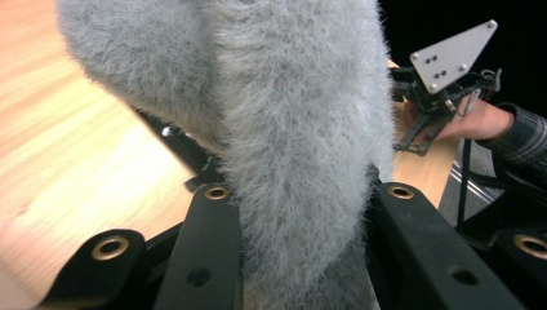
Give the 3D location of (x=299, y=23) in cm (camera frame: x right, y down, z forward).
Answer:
(0.7, -3.4, 7.3)

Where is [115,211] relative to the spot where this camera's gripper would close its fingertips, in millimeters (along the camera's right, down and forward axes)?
(-163, 52, 158)

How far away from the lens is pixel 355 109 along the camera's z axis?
0.260ft

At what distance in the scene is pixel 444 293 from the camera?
45 mm

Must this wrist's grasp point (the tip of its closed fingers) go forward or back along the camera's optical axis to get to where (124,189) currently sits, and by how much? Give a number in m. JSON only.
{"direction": "forward", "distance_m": 0.170}

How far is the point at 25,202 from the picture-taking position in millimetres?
253

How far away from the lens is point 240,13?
7.4cm

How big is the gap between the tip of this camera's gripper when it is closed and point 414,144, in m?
0.289

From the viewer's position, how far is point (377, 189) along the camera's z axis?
8.0cm

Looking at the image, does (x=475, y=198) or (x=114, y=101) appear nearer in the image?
(x=114, y=101)

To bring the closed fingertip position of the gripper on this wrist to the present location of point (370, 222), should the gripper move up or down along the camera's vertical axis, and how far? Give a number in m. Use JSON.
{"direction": "down", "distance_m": 0.017}

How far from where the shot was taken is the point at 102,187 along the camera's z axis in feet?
0.906

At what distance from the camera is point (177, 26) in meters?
0.088

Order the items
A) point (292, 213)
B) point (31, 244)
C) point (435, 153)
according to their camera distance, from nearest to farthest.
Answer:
point (292, 213) → point (31, 244) → point (435, 153)

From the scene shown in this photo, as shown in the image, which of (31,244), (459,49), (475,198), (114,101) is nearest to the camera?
(31,244)

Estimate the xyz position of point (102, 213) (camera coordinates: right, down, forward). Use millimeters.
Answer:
(-164, 56, 266)

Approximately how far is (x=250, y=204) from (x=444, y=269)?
1.76 inches

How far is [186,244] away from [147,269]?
0.47 inches

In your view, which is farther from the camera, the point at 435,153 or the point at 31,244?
the point at 435,153

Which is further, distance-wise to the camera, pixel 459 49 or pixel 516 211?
pixel 516 211

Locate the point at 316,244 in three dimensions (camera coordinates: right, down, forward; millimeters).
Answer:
(11, 23, 74)

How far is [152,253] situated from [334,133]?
0.179 feet

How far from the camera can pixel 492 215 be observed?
1.764 ft

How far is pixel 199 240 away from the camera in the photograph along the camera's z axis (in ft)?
0.197

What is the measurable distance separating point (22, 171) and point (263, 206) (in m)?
0.303

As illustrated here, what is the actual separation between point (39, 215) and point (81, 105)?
0.409 feet
